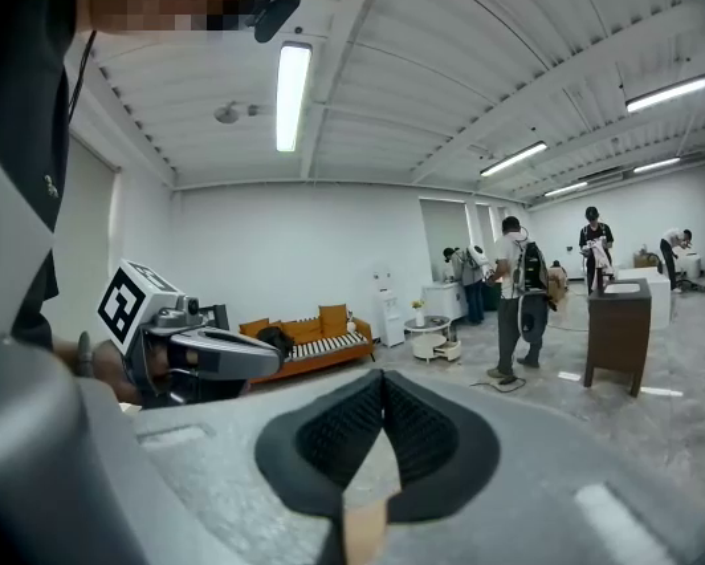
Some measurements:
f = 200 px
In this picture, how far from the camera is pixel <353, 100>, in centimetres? It's 159.9 cm away.
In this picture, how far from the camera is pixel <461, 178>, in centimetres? It's 359.9 cm away.
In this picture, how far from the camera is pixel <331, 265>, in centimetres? It's 310.3 cm away.
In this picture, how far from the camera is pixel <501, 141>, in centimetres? It's 216.7 cm away.
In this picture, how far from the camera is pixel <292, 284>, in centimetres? It's 293.8 cm away.
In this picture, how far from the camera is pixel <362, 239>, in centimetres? It's 324.7 cm away.
